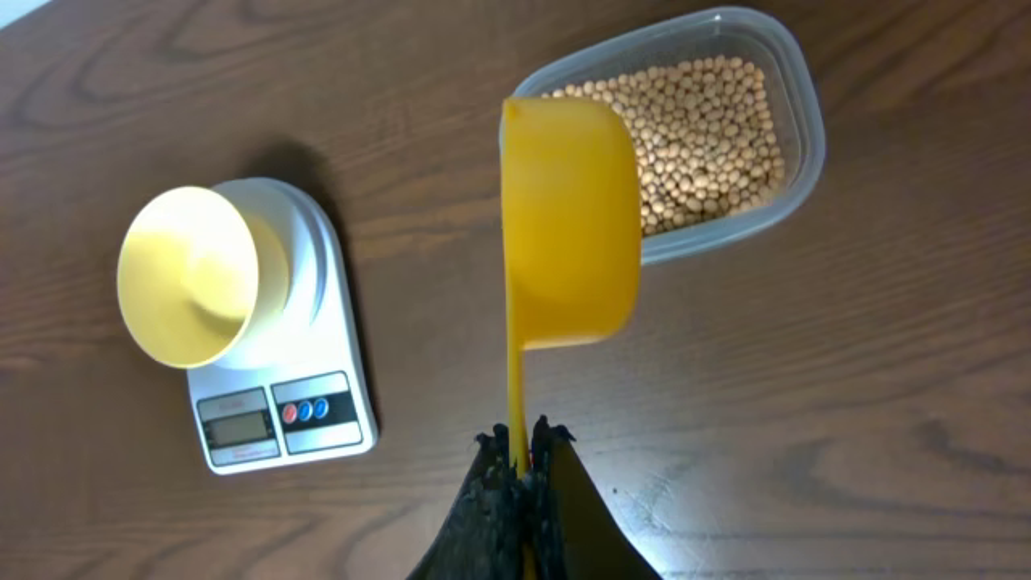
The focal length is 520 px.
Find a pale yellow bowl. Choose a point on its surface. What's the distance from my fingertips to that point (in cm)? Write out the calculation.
Where the fingertips would meet: pixel (509, 479), depth ≈ 9.5 cm
Pale yellow bowl: pixel (202, 258), depth ≈ 38.9 cm
Ahead = object depth − fingertip depth = 38.9 − 9.5 = 29.4 cm
Right of the fingertips ≈ -23.1 cm
Down from the fingertips ≈ -5.6 cm
Distance = √(ahead² + right² + down²) = √(29.4² + (-23.1)² + (-5.6)²) = 37.8 cm
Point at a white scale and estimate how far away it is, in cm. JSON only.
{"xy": [277, 395], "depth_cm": 39.1}
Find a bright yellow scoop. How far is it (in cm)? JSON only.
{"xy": [571, 202], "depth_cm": 9.5}
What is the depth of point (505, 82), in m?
0.37
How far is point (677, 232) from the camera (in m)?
0.27
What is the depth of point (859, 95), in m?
0.31
